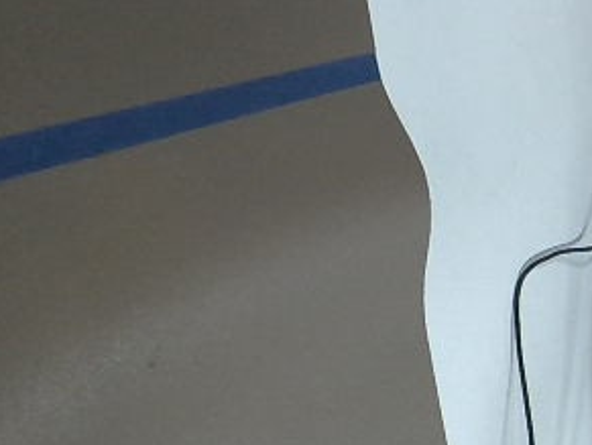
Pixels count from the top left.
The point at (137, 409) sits 25 cm from the camera.
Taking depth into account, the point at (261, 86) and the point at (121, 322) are 9 cm apart.
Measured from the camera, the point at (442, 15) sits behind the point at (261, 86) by 28 cm.
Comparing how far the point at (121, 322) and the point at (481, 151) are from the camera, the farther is the point at (481, 151).
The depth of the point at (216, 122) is 28 cm.
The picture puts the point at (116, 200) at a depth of 25 cm.
